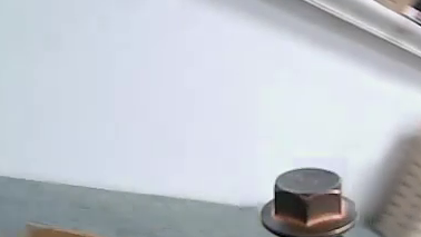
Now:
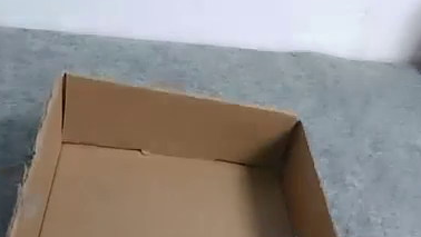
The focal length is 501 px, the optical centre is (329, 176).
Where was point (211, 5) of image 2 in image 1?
[178, 161]
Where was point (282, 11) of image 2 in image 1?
[244, 169]
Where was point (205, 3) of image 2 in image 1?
[173, 160]
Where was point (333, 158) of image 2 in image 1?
out of view
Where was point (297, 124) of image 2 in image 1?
out of view
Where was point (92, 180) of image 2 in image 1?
out of view
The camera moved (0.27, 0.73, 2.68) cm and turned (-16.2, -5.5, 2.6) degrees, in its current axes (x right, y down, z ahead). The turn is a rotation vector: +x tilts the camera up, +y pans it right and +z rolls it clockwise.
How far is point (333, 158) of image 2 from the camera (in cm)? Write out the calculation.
Same point in image 1: out of view, so can't triangulate
Estimated depth ≈ 42.6 cm
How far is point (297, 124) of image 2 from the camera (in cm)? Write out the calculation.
Same point in image 1: out of view, so can't triangulate
Estimated depth ≈ 35.9 cm
